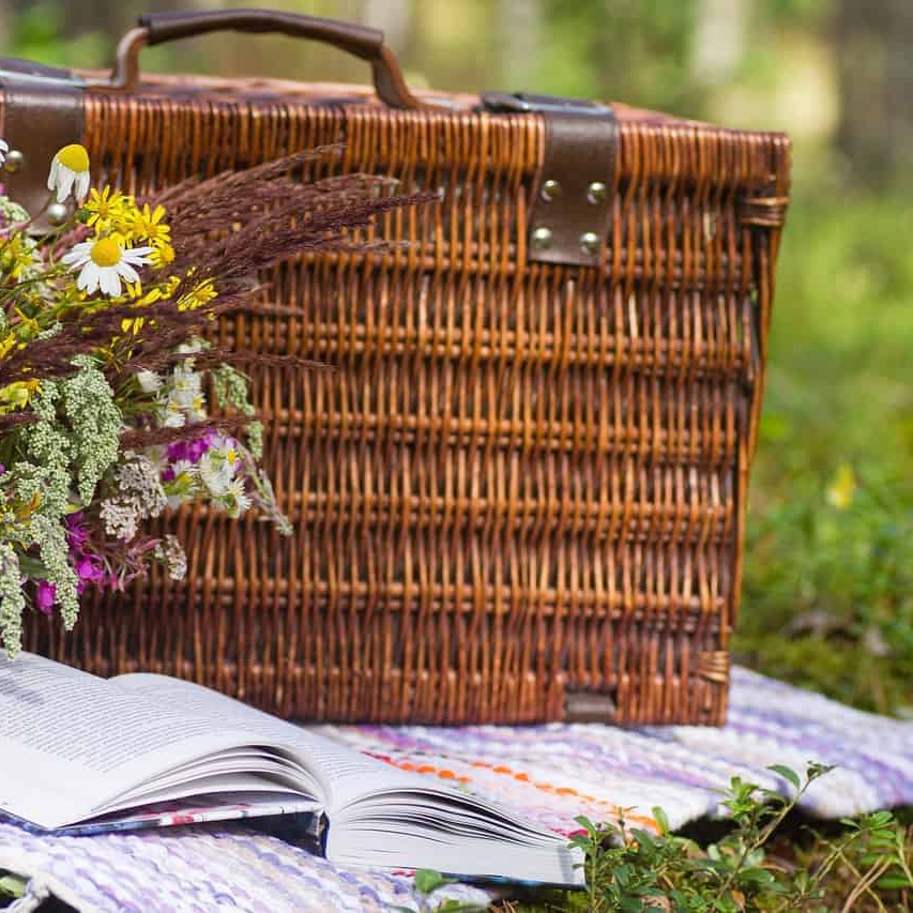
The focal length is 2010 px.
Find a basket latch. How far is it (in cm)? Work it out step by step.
Position in the image: (568, 176)
Edges: (559, 97), (580, 264)
Apparent size = √((580 − 559)² + (264 − 97)²) = 168 px
Physical size ≈ 7.1 cm
Depth = focal length × physical size / apparent size = 2010 × 7.1 / 168 = 84.9 cm
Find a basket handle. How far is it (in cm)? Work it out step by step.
Position in the image: (262, 24)
Edges: (125, 34), (394, 57)
Apparent size = √((394 − 125)² + (57 − 34)²) = 270 px
Physical size ≈ 11.6 cm
Depth = focal length × physical size / apparent size = 2010 × 11.6 / 270 = 86.4 cm
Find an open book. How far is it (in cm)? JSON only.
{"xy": [173, 765], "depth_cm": 67.6}
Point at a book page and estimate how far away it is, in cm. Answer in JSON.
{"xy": [30, 736], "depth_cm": 69.6}
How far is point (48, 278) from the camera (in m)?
0.721
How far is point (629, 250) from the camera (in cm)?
85.7
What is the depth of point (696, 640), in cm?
88.1
